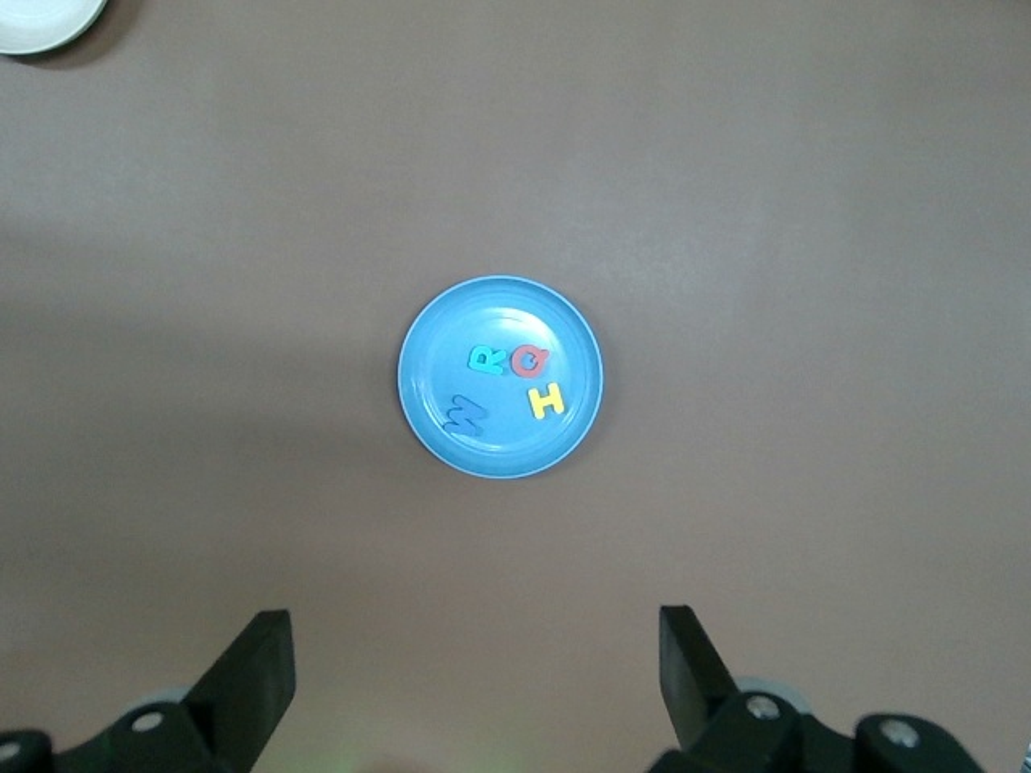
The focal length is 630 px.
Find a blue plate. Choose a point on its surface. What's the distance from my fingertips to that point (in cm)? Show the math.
Where the fingertips would meet: pixel (477, 615), depth ~ 16.4 cm
Blue plate: pixel (500, 369), depth ~ 61.6 cm
Ahead = object depth - fingertip depth = 61.6 - 16.4 = 45.2 cm
Right of the fingertips ~ -0.8 cm
Down from the fingertips ~ -7.9 cm
Total distance = sqrt(ahead**2 + right**2 + down**2) = sqrt(45.2**2 + (-0.8)**2 + (-7.9)**2) = 45.9 cm
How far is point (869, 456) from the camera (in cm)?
63.6
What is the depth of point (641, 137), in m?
0.591
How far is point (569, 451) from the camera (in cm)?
61.3
